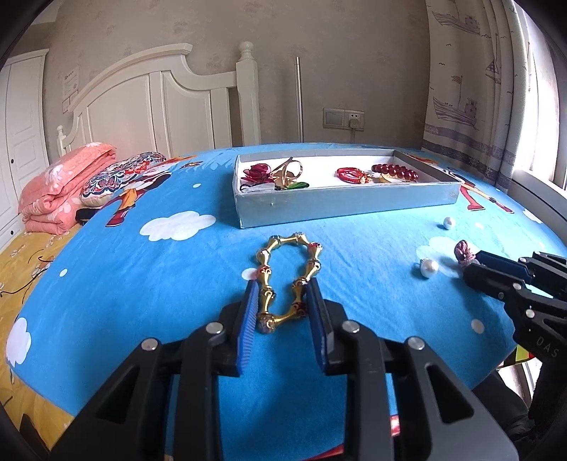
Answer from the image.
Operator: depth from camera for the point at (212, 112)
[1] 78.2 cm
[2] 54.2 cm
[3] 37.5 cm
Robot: 1
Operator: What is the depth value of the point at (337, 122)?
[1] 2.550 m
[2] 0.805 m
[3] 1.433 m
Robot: 2
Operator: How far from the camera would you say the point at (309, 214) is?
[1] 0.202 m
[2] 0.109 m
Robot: 1
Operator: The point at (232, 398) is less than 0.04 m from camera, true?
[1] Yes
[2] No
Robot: 2
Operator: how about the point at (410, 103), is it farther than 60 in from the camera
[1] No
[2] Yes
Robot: 1
